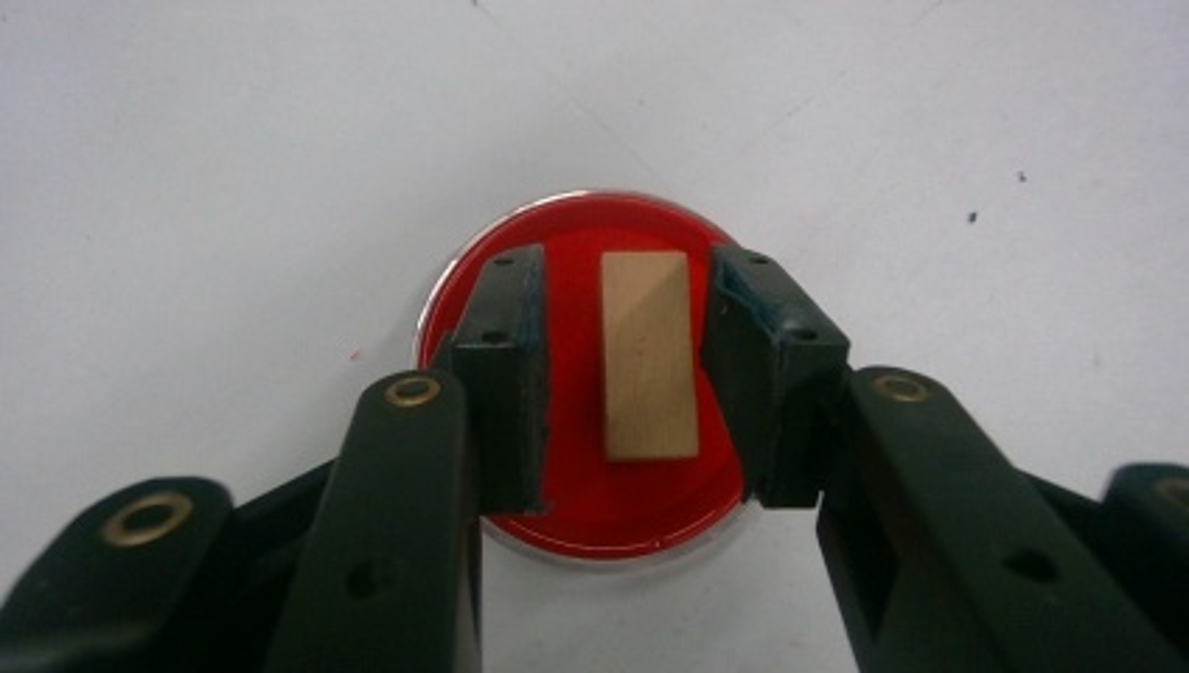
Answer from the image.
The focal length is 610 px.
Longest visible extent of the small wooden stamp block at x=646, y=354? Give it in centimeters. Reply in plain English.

The maximum extent of the small wooden stamp block at x=646, y=354 is roughly 3.4 cm.

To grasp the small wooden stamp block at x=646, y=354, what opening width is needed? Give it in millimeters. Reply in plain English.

The real-world width of the small wooden stamp block at x=646, y=354 is close to 14 mm.

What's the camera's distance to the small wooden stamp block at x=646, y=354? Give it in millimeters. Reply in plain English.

Along the camera's viewing axis, the small wooden stamp block at x=646, y=354 is 100 mm out.

